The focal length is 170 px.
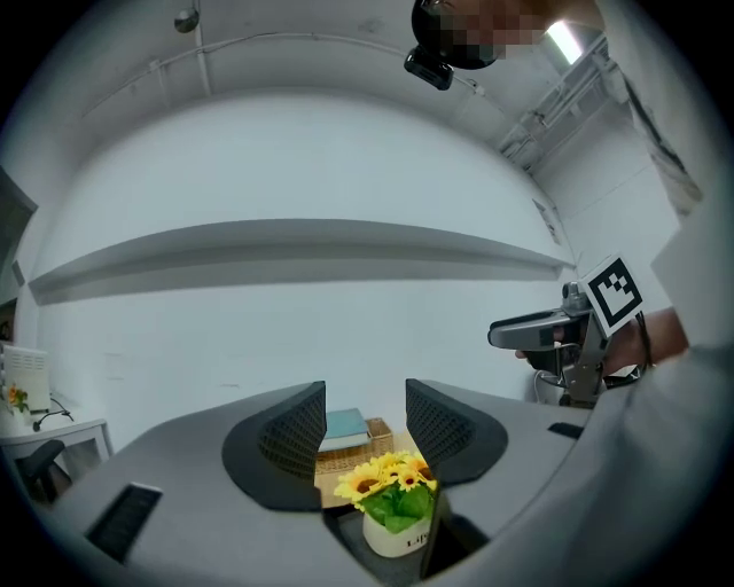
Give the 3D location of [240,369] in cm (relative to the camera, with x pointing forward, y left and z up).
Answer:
(46.6, 41.9, -24.8)

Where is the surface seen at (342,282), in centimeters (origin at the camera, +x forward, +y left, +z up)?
(64.5, 9.6, 4.5)

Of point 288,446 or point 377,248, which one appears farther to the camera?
point 377,248

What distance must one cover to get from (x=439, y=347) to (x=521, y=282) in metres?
0.907

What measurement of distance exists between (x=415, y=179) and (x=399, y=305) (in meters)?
0.607

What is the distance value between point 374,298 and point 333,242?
0.900 ft

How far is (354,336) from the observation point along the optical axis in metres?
0.599

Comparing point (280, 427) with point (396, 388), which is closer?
point (280, 427)

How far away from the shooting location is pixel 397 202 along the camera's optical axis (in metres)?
0.632

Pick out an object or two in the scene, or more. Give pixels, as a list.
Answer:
- pot (398, 539)

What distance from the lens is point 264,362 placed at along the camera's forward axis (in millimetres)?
495

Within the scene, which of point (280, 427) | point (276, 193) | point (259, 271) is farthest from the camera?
point (259, 271)

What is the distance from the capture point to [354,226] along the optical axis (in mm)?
581

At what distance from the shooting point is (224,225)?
443 mm

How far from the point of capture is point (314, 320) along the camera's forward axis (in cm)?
57.9

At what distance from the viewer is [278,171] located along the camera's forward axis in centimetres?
54.0

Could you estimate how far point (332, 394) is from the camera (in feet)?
1.704

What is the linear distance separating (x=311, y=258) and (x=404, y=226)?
0.373 meters
